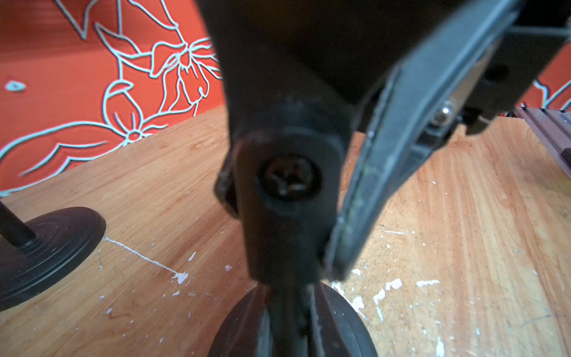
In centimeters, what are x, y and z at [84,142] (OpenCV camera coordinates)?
(-41.2, -5.8, 40.2)

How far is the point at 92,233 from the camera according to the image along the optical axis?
227 millimetres

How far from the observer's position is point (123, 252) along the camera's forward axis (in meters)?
0.218

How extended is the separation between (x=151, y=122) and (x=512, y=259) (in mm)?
660

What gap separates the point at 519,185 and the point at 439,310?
224mm

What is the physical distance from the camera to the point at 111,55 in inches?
16.10

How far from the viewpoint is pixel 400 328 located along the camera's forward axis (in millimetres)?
149

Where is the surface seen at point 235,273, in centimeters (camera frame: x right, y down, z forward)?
(-5.1, 9.0, 19.0)

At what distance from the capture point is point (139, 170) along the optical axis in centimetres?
34.9

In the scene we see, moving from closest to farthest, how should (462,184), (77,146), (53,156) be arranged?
(462,184) → (53,156) → (77,146)

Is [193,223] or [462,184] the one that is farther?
[462,184]

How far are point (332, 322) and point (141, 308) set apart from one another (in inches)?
7.45

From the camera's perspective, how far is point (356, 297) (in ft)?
0.548

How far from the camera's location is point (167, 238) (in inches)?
8.99

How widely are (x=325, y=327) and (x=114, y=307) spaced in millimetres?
209

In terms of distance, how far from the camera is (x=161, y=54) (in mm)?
484

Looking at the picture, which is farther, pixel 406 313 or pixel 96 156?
pixel 96 156
